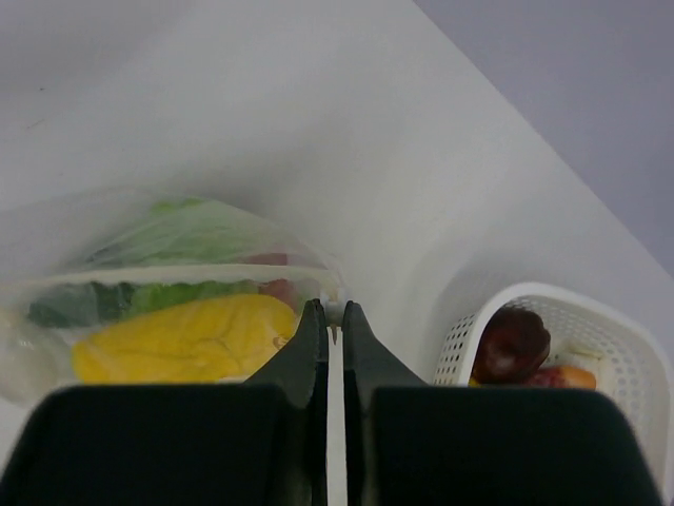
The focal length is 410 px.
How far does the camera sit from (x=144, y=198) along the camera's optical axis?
36.2 cm

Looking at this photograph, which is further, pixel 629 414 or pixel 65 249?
pixel 629 414

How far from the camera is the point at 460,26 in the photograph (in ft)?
1.517

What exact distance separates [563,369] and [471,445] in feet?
1.421

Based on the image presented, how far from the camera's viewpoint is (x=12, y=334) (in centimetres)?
31.2

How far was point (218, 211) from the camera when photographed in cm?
37.3

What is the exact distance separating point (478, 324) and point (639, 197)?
299 mm

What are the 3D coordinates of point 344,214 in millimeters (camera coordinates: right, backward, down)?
(4, -415, -43)

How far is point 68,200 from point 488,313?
36.6cm

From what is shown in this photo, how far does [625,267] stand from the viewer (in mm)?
516

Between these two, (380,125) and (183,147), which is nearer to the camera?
(183,147)

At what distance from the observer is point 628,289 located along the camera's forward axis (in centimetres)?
51.3

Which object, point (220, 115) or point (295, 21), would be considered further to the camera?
point (295, 21)

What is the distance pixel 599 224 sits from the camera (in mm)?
513

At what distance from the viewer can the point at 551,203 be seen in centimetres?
49.5

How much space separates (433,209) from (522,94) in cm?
18.0

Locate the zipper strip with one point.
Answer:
[190, 274]

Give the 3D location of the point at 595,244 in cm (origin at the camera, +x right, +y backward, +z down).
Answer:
(31.6, -50.7, -1.7)
